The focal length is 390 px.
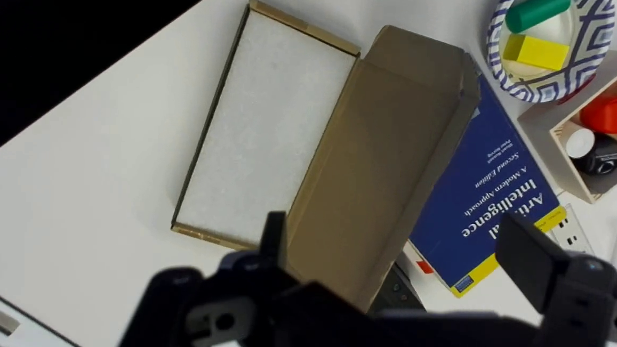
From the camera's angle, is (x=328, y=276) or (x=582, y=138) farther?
(x=582, y=138)

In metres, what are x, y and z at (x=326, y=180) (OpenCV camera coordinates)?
(0.020, 0.008, 0.435)

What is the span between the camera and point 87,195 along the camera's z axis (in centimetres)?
45.9

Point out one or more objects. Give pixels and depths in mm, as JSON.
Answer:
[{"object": "book", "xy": [486, 196], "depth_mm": 493}, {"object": "box", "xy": [304, 27], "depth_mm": 414}, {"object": "green block", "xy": [539, 9], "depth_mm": 449}, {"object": "yellow block", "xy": [544, 52], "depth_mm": 464}]

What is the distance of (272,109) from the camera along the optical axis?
45.0 cm

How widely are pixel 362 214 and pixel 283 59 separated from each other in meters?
0.190

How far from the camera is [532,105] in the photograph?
506 millimetres

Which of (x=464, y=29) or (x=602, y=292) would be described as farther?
(x=464, y=29)

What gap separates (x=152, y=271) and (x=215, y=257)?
0.080 meters

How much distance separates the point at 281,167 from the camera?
18.71 inches

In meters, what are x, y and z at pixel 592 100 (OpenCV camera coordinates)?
(0.371, -0.095, 0.505)

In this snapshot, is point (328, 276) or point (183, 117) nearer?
point (328, 276)

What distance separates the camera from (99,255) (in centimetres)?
48.5

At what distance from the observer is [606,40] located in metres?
0.463

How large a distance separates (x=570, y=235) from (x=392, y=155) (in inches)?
15.39

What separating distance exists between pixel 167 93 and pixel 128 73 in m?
0.043

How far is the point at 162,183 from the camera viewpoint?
46.6 centimetres

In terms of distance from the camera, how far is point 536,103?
50.7 cm
